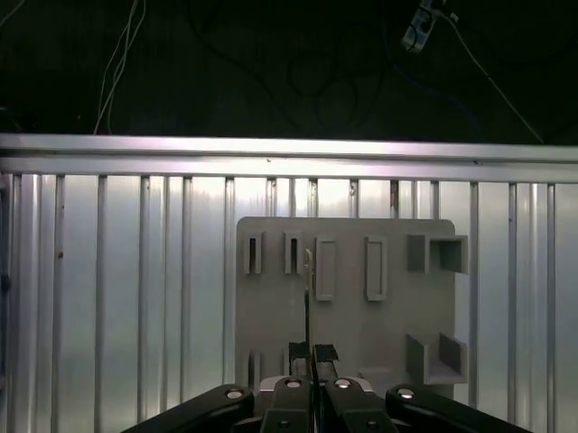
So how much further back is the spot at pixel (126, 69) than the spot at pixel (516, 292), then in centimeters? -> 81.1 cm
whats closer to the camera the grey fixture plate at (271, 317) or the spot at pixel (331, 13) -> the grey fixture plate at (271, 317)
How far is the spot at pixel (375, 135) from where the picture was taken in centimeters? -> 119.4 cm
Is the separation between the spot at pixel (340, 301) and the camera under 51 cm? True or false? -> true
